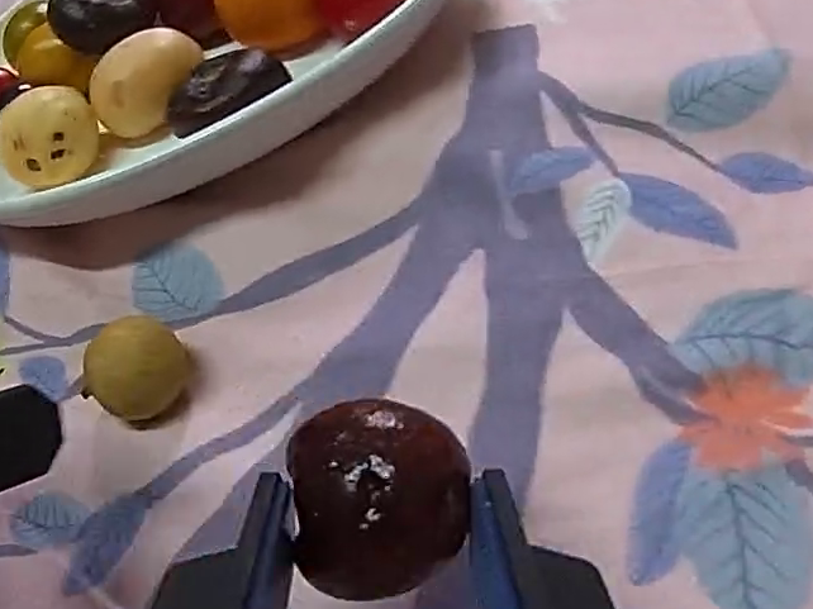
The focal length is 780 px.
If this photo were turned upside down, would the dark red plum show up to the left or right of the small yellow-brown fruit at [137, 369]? Left.
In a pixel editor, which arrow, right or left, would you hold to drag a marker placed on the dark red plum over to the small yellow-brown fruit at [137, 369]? Left.
